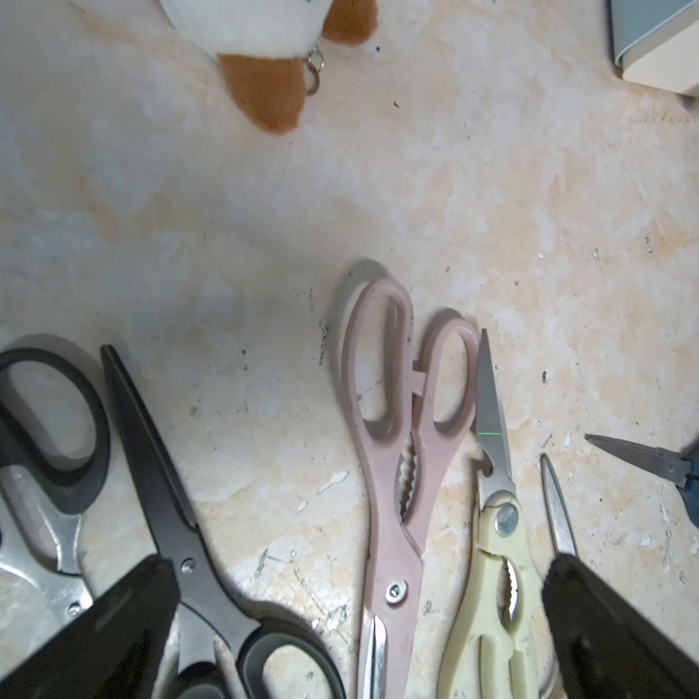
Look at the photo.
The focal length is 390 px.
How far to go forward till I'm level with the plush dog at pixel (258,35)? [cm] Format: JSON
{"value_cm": 9.8}
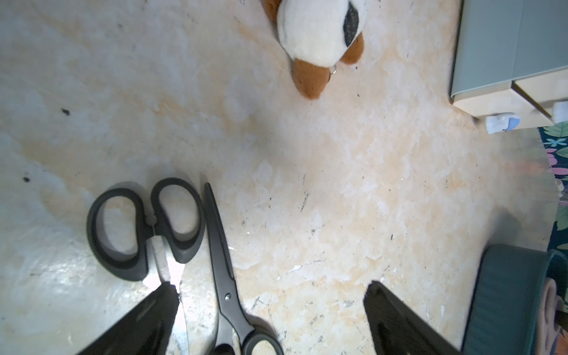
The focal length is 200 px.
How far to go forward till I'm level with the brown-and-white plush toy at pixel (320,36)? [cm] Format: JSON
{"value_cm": 9.1}
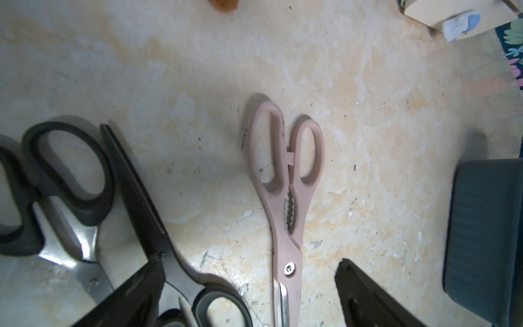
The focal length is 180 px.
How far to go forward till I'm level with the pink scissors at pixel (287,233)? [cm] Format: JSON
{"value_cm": 4.6}
